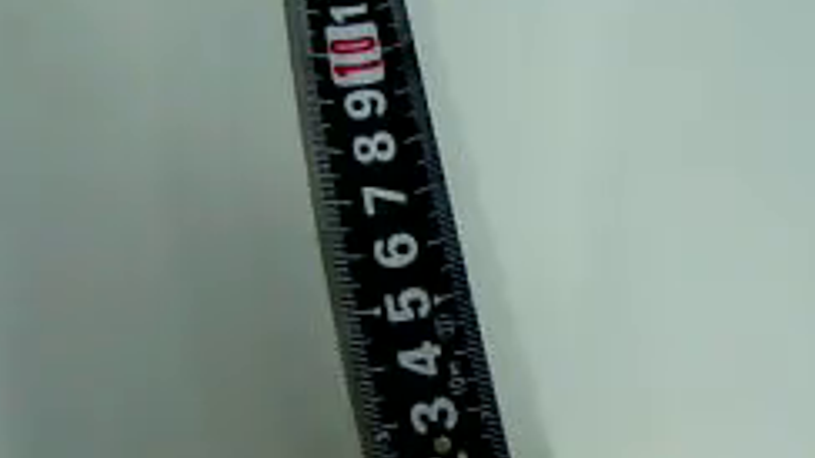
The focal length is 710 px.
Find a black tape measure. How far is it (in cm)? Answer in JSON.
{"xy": [395, 272], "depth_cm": 12.3}
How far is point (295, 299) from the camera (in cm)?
13.7
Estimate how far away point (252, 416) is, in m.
0.132
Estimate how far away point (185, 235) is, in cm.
14.1
